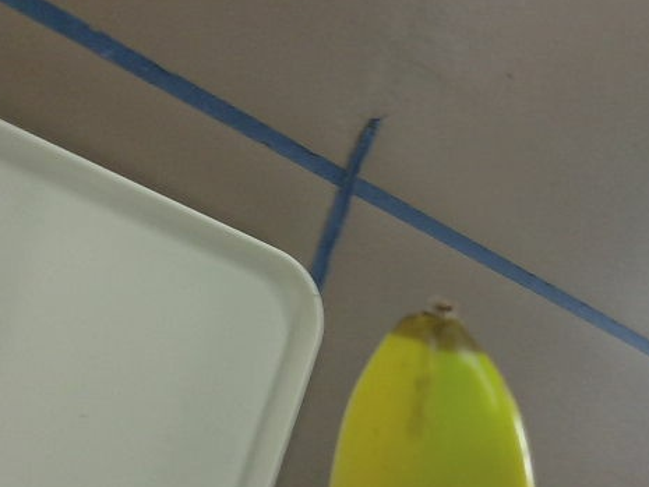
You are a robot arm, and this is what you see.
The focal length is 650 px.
Is the point at (648, 348) set back farther from the camera than the point at (32, 359)?
Answer:
Yes.
Is the point at (240, 232) set back farther from the camera than the point at (415, 233)?
Answer:
No.
What's the camera depth reading for the point at (70, 18)? Tell me briefly.
Answer:
Roughly 27.7 cm from the viewpoint.
What's the depth to the point at (144, 296)? Answer in a sentence.
Answer:
That's 28.3 cm.
Distance, the point at (240, 232) to the point at (144, 296)? Tell me briefly.
Answer:
Roughly 5.3 cm in a straight line.
How much is the distance from the point at (32, 359) to the point at (177, 332)? Tell me briefly.
Answer:
5.8 cm
The point at (177, 332) is how far from the camera? Answer in a sentence.
Answer:
The point at (177, 332) sits about 28.9 cm away.
